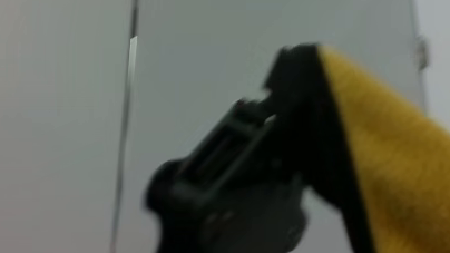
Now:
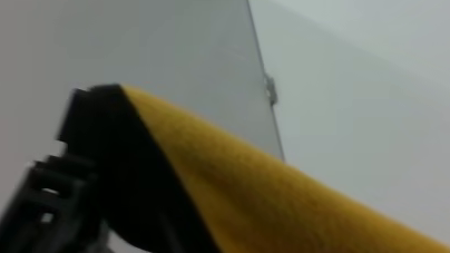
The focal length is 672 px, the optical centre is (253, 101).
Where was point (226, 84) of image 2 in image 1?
[377, 40]
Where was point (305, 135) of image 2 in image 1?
out of view
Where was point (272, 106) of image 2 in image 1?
[421, 70]
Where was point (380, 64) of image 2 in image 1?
out of view
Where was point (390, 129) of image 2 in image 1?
out of view
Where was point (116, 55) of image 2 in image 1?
[269, 0]
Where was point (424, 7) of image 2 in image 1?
out of view
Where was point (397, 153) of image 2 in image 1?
out of view
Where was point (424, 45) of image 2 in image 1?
out of view
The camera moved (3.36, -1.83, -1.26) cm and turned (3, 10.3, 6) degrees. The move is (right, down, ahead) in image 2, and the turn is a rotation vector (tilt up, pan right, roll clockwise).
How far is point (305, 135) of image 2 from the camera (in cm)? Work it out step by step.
Same point in image 1: out of view, so can't triangulate
Depth by eye ≈ 92.5 cm
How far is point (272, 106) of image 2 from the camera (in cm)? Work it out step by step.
Same point in image 1: (421, 70)
Lens distortion: small
Corrected for the turn = (421, 70) rotated by (-3, -10.3, -6) degrees = (295, 95)
Disparity in x = 295 − 272 = 23 px
Pixels from centre = 295 − 253 = 42 px
Depth = (focal length × move right − pixels from centre × move ahead) / disparity = (672 × 3.36 − 42 × (-1.26)) / 23 = (2257.92 − (-52.92)) / 23 = 2310.84 / 23 = 100.5 cm
